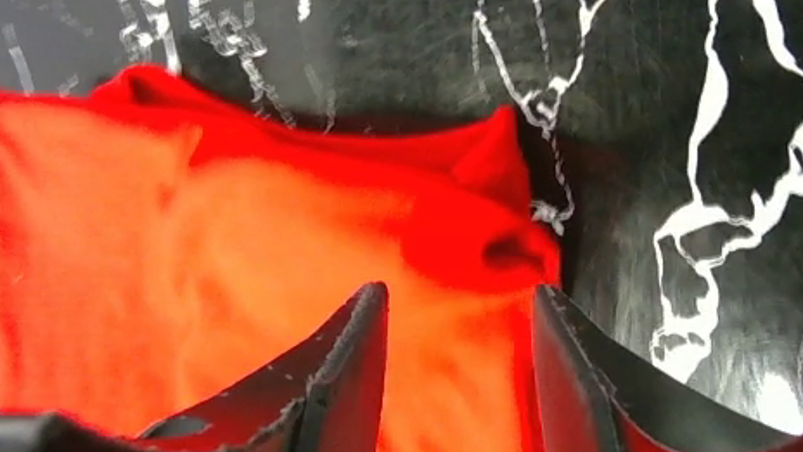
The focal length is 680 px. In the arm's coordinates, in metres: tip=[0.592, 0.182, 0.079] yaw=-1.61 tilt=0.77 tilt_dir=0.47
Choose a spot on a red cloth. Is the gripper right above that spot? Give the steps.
Red cloth: at (175, 234)
Spot straight below the gripper: (523, 250)
Error right in the image: about -0.127 m
Error up in the image: about -0.007 m (measured parallel to the ground, though from here the point appears above the landing spot)
Image right, in the arm's axes = (cos(yaw), sin(yaw)) = (cos(-1.61), sin(-1.61)) = (-0.039, -0.999)
Image up, in the arm's axes = (-sin(yaw), cos(yaw)) = (0.999, -0.039)
Move = error right * image right + error up * image up = -0.127 * (-0.039, -0.999) + (-0.007) * (0.999, -0.039) = (-0.002, 0.127) m
Goal = tip + move = (0.592, 0.182) + (-0.002, 0.127) = (0.590, 0.309) m
Length of the move = sqrt((-0.002)^2 + 0.127^2) = 0.127 m
Lined up (within 0.02 m)? 0.127 >= 0.02, so no
